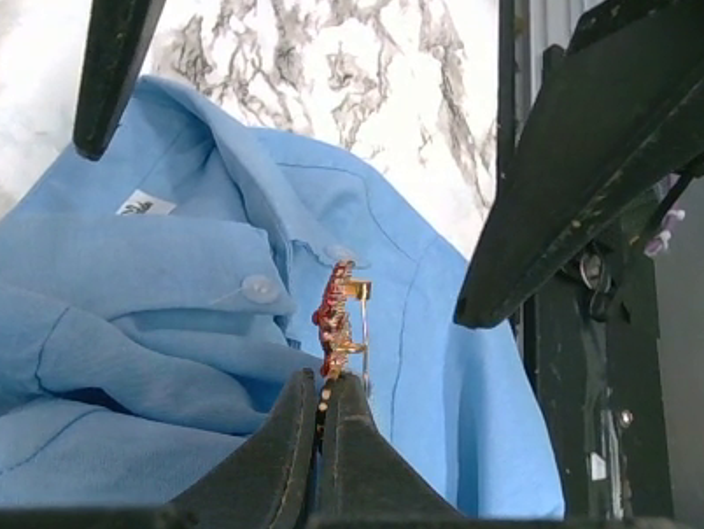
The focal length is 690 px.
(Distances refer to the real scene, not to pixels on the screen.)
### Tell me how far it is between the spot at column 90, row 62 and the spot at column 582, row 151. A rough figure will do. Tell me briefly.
About 9 centimeters.

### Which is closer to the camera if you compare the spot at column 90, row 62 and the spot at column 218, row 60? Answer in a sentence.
The nearer one is the spot at column 90, row 62.

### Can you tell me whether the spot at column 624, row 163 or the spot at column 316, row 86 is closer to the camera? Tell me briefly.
Looks like the spot at column 624, row 163.

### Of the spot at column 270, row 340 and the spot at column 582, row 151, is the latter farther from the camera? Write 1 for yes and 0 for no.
0

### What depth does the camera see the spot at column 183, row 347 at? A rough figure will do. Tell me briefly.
About 19 centimeters from the camera.

